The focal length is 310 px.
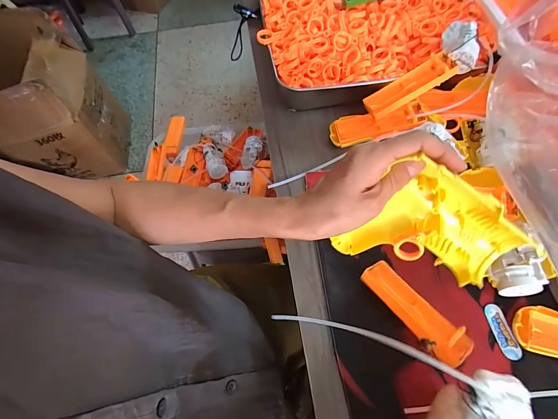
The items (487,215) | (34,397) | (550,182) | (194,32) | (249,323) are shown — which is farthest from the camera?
(194,32)

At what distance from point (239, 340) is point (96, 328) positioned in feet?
0.562

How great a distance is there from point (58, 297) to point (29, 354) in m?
0.035

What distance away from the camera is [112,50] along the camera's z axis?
4.944 feet

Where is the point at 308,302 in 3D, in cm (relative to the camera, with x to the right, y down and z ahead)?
(3.2, 10.0, 33.8)

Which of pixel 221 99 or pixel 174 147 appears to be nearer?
pixel 174 147

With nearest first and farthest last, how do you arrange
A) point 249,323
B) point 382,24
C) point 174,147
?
point 249,323 < point 382,24 < point 174,147

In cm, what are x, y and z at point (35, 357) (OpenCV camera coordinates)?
(-13.7, 8.3, 17.6)

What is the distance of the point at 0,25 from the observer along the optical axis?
3.148 feet

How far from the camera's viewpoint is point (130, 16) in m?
1.570

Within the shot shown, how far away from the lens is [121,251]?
28.4cm

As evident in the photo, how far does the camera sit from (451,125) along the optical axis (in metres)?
0.405

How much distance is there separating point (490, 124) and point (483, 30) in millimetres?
151

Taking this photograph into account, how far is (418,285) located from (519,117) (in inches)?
8.24

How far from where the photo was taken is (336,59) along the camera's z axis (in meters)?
0.422

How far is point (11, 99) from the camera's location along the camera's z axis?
866 millimetres

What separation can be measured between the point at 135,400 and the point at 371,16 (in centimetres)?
50.0

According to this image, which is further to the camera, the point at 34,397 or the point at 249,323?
the point at 249,323

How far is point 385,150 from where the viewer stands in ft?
0.771

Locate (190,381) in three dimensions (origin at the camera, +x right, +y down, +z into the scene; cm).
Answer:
(-8.5, 16.5, 30.2)

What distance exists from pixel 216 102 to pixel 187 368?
129.0cm

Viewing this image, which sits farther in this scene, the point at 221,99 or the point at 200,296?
the point at 221,99

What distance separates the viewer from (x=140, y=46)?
5.037 feet
